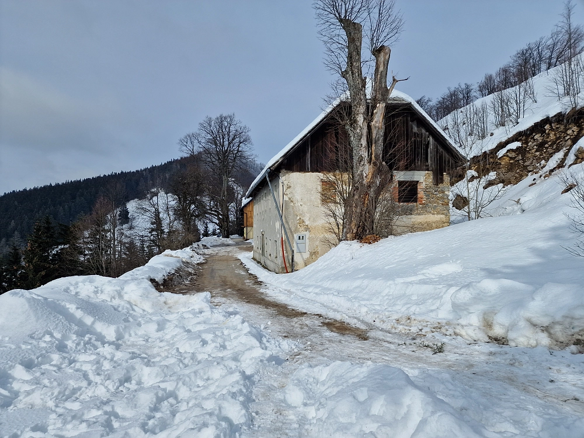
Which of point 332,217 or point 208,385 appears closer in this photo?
point 208,385

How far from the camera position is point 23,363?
11.6 feet

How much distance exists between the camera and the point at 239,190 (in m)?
68.6

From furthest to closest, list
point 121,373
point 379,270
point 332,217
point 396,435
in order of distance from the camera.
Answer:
point 332,217, point 379,270, point 121,373, point 396,435

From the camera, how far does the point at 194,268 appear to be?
16.4 meters

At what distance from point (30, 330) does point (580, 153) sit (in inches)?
873

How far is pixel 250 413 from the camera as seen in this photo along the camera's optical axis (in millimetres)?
2824

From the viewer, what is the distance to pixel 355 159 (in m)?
12.1

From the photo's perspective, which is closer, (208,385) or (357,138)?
(208,385)

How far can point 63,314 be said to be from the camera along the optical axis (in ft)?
15.8

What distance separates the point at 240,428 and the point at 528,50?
69.6m

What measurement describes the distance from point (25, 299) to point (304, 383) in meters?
4.20

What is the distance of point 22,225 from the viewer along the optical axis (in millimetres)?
79938

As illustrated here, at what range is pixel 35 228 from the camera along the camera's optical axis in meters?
31.4

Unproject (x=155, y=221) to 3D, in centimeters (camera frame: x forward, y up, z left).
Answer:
(3666, -24, 1575)

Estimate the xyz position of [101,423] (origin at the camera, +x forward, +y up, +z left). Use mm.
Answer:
(2645, -1698, 1577)

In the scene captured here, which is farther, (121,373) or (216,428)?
(121,373)

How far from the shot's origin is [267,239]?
18.5 meters

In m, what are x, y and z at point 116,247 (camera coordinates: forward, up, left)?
(36.97, -3.29, 20.36)

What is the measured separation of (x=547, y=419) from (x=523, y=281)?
3197 millimetres

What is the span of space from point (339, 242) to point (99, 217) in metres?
30.2

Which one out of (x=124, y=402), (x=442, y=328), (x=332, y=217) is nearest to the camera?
(x=124, y=402)

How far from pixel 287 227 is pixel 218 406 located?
38.0 feet
